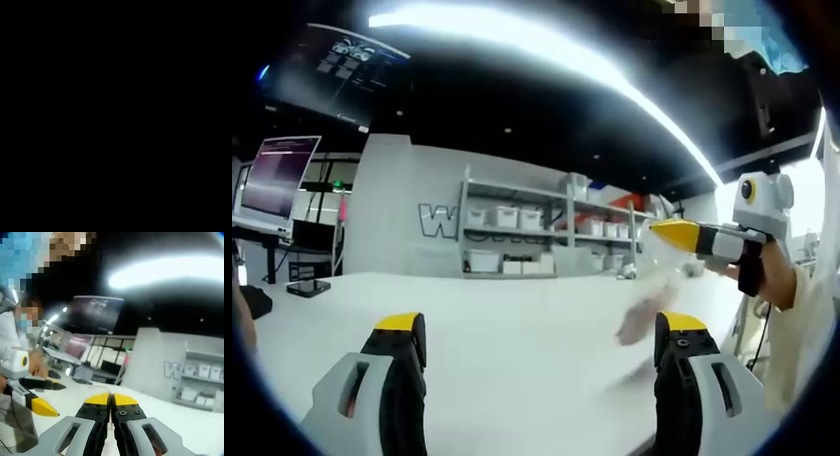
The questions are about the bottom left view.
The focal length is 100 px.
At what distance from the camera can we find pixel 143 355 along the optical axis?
2986 mm

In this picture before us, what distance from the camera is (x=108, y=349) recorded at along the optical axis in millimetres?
4851

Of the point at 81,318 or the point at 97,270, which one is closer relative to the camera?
the point at 81,318

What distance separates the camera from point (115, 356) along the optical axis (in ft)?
14.632

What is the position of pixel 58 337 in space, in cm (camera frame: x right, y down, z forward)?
(-315.8, -39.8, 527.6)

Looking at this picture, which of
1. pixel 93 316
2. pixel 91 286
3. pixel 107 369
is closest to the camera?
pixel 93 316

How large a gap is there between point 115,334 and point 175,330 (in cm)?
287.0

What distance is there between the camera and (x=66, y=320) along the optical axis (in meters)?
0.904

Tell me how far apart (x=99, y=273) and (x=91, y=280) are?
1.206 ft

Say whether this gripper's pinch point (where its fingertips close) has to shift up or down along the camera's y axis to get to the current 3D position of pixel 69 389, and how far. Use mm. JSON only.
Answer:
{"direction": "down", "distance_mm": 168}

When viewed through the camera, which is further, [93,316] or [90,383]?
[93,316]

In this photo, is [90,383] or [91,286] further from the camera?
[91,286]

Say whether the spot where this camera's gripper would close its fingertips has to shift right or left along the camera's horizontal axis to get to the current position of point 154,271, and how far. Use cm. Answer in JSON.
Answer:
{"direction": "right", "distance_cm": 64.2}

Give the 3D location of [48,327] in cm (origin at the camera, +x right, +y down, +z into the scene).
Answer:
(-396.0, -104.9, 522.5)

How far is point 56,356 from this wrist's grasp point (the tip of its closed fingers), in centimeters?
61.2

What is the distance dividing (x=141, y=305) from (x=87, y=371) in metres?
2.307

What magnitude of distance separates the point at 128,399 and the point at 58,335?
6.184m

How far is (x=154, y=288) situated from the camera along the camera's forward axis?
1.832 meters

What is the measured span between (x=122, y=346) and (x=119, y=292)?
257.7 centimetres

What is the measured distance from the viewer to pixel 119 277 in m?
1.447

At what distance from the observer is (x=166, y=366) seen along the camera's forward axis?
246.9 cm

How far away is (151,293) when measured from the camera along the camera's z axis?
202.2 centimetres

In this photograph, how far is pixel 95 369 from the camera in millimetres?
2741

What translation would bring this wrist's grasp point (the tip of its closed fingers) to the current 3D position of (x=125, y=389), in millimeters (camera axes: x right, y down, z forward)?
(158, 472, 934)

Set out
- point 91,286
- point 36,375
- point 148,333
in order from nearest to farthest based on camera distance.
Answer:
point 36,375, point 91,286, point 148,333

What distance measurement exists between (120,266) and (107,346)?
3840mm

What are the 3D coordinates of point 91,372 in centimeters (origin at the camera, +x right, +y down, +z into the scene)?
(-50.8, 69.4, 233.6)
